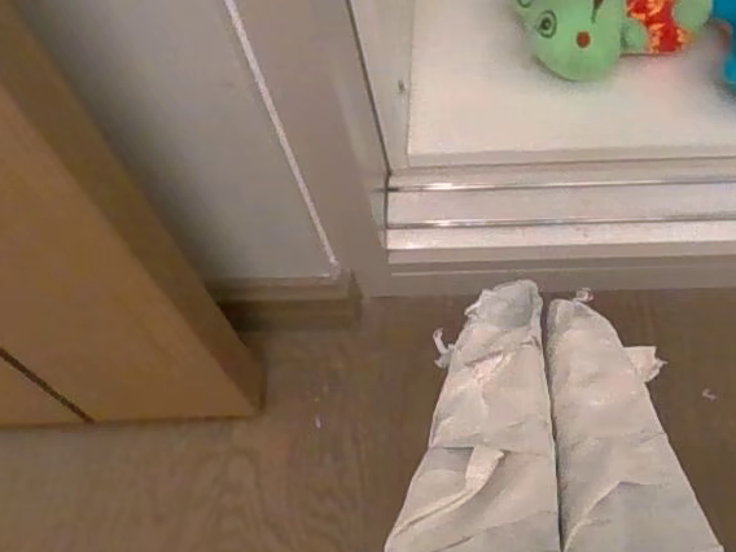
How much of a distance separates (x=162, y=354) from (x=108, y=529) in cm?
21.4

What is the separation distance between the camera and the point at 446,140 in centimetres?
84.5

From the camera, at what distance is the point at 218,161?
25.98 inches

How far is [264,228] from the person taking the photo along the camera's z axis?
29.04 inches

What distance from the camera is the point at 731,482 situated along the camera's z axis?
27.65 inches

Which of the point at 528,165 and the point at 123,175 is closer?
the point at 123,175

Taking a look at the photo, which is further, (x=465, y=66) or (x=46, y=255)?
(x=465, y=66)

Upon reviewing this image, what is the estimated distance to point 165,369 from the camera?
27.82 inches

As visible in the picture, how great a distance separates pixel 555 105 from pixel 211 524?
20.56 inches

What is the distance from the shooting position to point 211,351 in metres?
0.69

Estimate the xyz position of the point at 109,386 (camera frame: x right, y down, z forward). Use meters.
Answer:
(-0.220, 0.097, 0.741)

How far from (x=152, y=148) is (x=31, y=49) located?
0.19 metres

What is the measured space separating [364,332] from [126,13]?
0.40 metres

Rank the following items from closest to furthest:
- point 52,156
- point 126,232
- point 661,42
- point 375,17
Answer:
1. point 52,156
2. point 126,232
3. point 375,17
4. point 661,42

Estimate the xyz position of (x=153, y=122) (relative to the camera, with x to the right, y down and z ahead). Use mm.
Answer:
(-149, -106, 623)

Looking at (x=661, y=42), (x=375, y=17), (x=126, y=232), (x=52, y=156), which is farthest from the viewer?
(x=661, y=42)

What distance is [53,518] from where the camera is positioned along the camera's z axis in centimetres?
79.8

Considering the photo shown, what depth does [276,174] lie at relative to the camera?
2.212ft

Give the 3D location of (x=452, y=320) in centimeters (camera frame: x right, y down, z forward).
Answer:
(8.5, 4.5, 82.2)

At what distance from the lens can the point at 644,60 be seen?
85.1 cm

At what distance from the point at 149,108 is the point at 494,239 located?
0.33m

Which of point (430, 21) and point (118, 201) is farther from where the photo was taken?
point (430, 21)

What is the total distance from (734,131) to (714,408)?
0.886 feet
